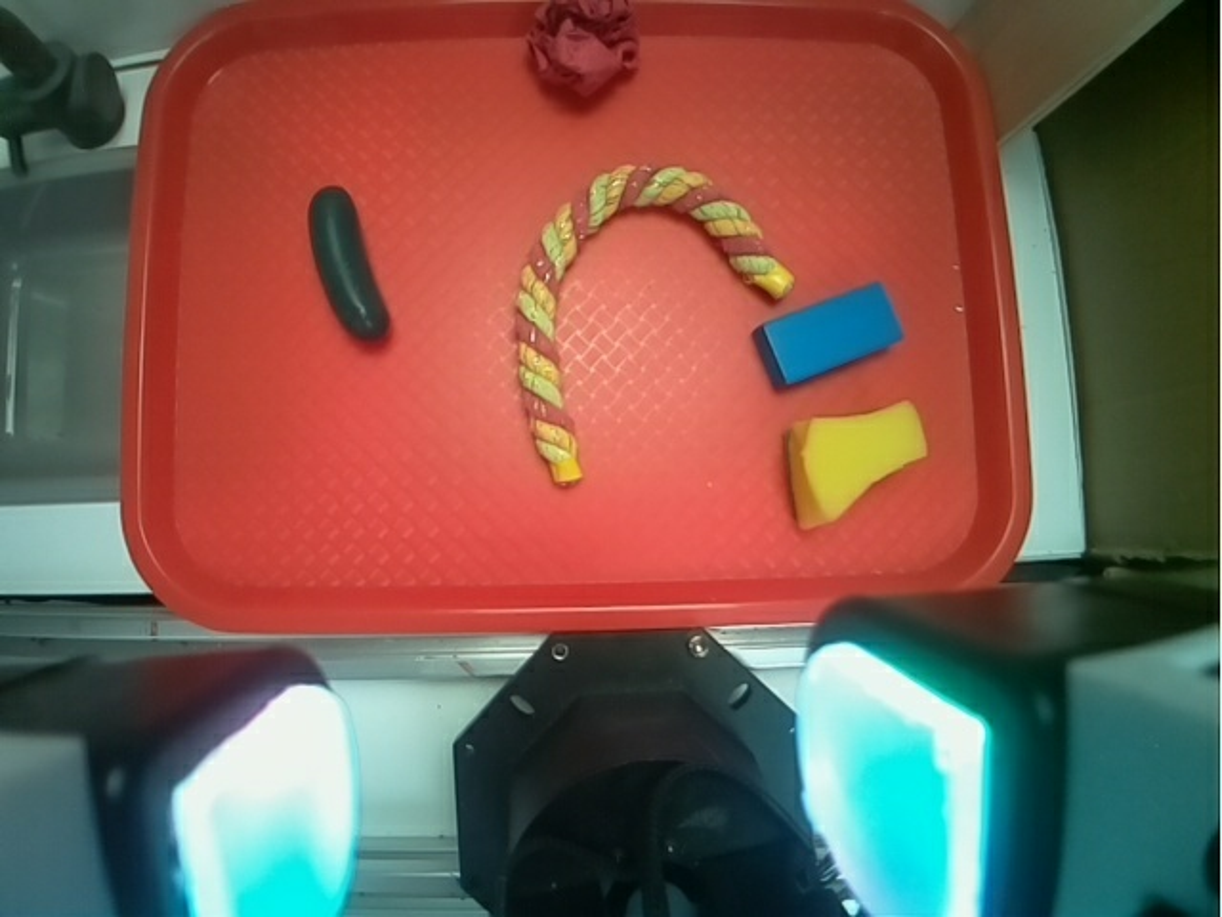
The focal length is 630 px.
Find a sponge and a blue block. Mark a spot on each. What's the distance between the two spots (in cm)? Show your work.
Sponge: pixel (842, 457), depth ≈ 26.3 cm
Blue block: pixel (812, 342), depth ≈ 27.8 cm
Offset in the image plane ≈ 5.2 cm
Depth offset = 27.8 − 26.3 = 1.5 cm
Straight-line distance = √(offset in the image plane² + depth offset²) = √(5.2² + 1.5²) = 5.4 cm
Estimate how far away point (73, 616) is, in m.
0.281
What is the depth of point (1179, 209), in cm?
23.5
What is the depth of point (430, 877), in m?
0.275
